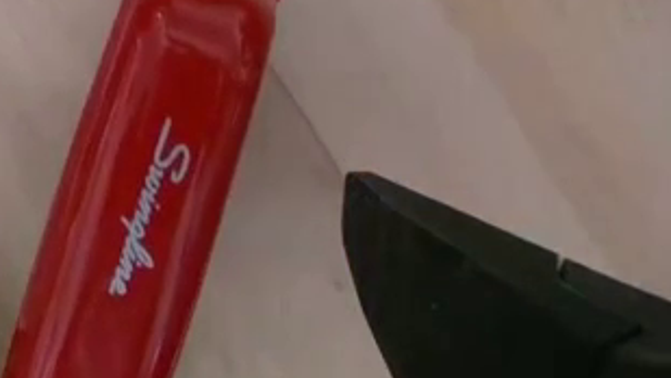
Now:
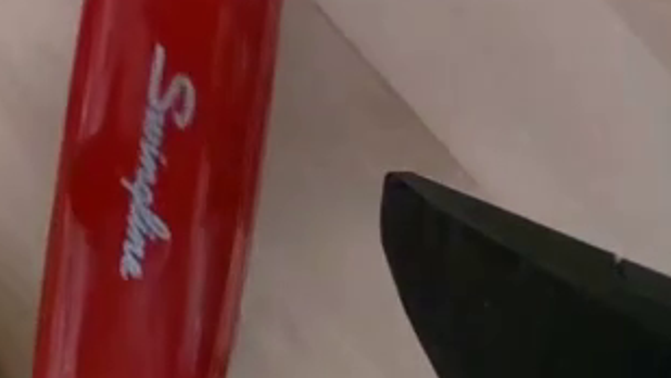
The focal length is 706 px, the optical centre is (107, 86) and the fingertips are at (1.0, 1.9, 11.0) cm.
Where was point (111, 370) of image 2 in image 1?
[86, 372]
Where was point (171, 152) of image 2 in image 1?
[163, 201]
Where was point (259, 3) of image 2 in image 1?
[248, 91]
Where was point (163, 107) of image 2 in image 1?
[164, 165]
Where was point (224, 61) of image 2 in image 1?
[215, 135]
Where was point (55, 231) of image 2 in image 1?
[50, 249]
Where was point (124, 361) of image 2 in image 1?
[98, 366]
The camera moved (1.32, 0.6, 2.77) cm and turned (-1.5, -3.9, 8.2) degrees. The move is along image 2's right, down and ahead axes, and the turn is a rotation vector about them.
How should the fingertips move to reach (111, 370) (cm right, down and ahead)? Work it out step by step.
Match in image 1: (86, 372)
Lens distortion: small
With the camera's turn undone = (86, 372) rotated by (1.5, 3.9, -8.2) degrees = (173, 348)
Shift in x = 173 − 111 = 62 px
Pixels from centre = 173 − 107 = 66 px
Depth = (focal length × move right − pixels from centre × move ahead) ÷ shift = (706 × 1.32 − 66 × 2.77) ÷ 62 = (931.92 − 182.82) ÷ 62 = 749.1 ÷ 62 = 12.1 cm
Right of the camera = (x − centre x) × depth ÷ focal length = (111 − 107) × 12.1 ÷ 706 = 0.1 cm
Down from the camera = (y − centre y) × depth ÷ focal length = (370 − 86) × 12.1 ÷ 706 = 4.9 cm
Offset = (right, down, depth) − fingertips = (0.1, 4.9, 12.1) − (1.0, 1.9, 11.0) = (-0.9, 3.0, 1.1) cm
If I closed now, would that point be between the fingertips? no
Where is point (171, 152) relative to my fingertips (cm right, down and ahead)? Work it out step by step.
Match in image 1: (163, 201)
Lens distortion: small
With the camera's turn undone = (163, 201) rotated by (1.5, 3.9, -8.2) degrees = (226, 170)
Shift in x = 226 − 171 = 55 px
Pixels from centre = 226 − 107 = 119 px
Depth = (focal length × move right − pixels from centre × move ahead) ÷ shift = (706 × 1.32 − 119 × 2.77) ÷ 55 = (931.92 − 329.63) ÷ 55 = 602.29 ÷ 55 = 11.0 cm
Right of the camera = (x − centre x) × depth ÷ focal length = (171 − 107) × 11.0 ÷ 706 = 1.0 cm
Down from the camera = (y − centre y) × depth ÷ focal length = (152 − 86) × 11.0 ÷ 706 = 1.0 cm
Offset = (right, down, depth) − fingertips = (1.0, 1.0, 11.0) − (1.0, 1.9, 11.0) = (0.0, -0.9, 0.0) cm
If I closed now, would that point be between the fingertips? yes
